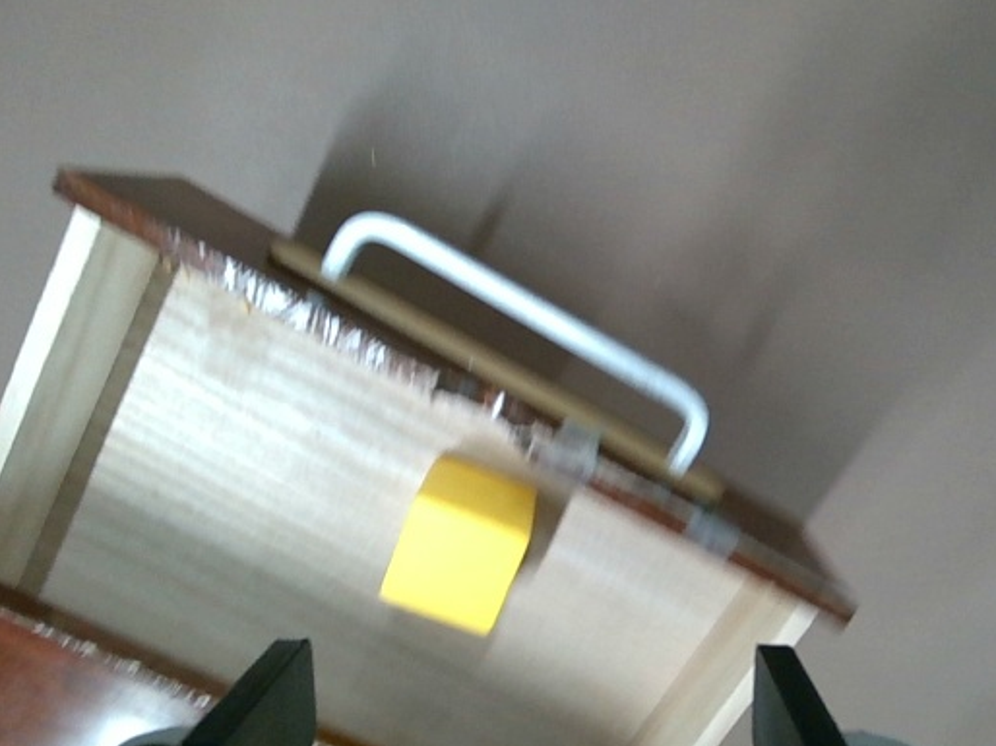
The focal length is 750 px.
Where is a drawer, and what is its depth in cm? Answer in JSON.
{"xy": [256, 446], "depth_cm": 34.3}
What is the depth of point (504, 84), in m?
0.405
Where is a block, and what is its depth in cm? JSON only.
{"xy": [460, 543], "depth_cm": 30.3}
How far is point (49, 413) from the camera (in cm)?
30.2
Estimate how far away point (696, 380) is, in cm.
45.3
